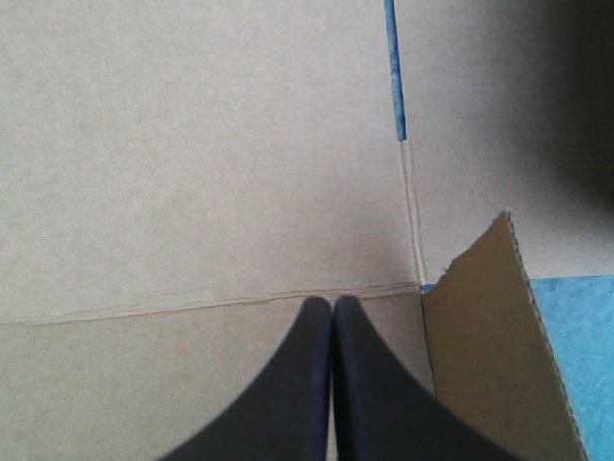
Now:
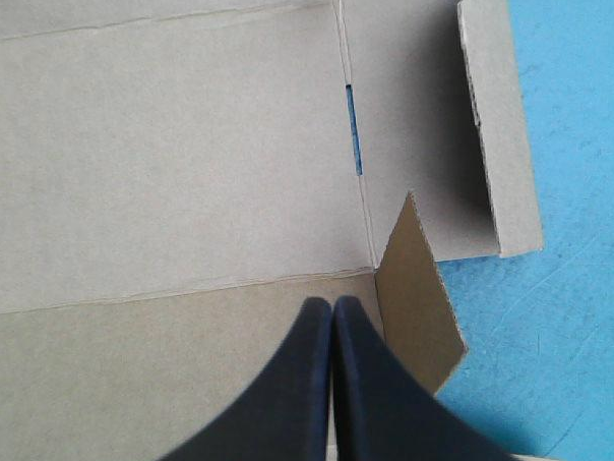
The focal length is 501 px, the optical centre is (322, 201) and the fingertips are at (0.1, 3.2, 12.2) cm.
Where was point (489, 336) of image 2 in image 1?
[593, 387]
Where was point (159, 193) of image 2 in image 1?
[93, 165]
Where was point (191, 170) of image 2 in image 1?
[140, 130]
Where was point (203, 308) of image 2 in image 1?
[165, 339]
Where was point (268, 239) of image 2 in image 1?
[260, 237]
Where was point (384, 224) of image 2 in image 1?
[440, 219]
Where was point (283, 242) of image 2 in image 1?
[281, 242]
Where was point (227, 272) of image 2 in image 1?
[199, 284]
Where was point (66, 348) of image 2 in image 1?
out of view
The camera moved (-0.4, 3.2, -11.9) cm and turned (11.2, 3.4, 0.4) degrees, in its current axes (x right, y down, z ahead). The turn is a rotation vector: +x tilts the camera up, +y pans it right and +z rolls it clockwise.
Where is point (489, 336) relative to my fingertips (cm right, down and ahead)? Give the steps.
Same point in image 1: (593, 387)
Lens distortion: small
With the camera's turn undone = (593, 387) rotated by (-11.2, -3.4, -0.4) degrees = (581, 499)
Parallax in y = 499 - 336 = 163 px
Pixels from centre = 499 - 201 = 298 px
Depth = (focal length * move down - pixels from centre * move ahead) / parallax = (501 * 3.2 - 298 * (-11.9)) / 163 = (1603.2 - (-3546.2)) / 163 = 5149.4 / 163 = 31.6 cm
Right of the camera = (x - centre x) * depth / focal length = (489 - 322) * 31.6 / 501 = 10.5 cm
Down from the camera = (y - centre y) * depth / focal length = (336 - 201) * 31.6 / 501 = 8.5 cm
Offset = (right, down, depth) - fingertips = (10.5, 8.5, 31.6) - (0.1, 3.2, 12.2) = (10.4, 5.3, 19.4) cm
Between the fingers? no
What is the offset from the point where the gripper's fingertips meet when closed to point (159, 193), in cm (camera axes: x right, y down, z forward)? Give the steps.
Same point in image 1: (93, 165)
Lens distortion: small
With the camera's turn undone = (93, 165) rotated by (-11.2, -3.4, -0.4) degrees = (55, 266)
Parallax in x = 55 - 159 = -104 px
Pixels from centre = 55 - 322 = -267 px
Depth = (focal length * move right - pixels from centre * move ahead) / parallax = (501 * (-0.4) - (-267) * (-11.9)) / (-104) = (-200.4 - 3177.3) / (-104) = -3377.7 / (-104) = 32.5 cm
Right of the camera = (x - centre x) * depth / focal length = (159 - 322) * 32.5 / 501 = -10.6 cm
Down from the camera = (y - centre y) * depth / focal length = (193 - 201) * 32.5 / 501 = -0.5 cm
Offset = (right, down, depth) - fingertips = (-10.6, -0.5, 32.5) - (0.1, 3.2, 12.2) = (-10.7, -3.7, 20.3) cm
Between the fingers? no
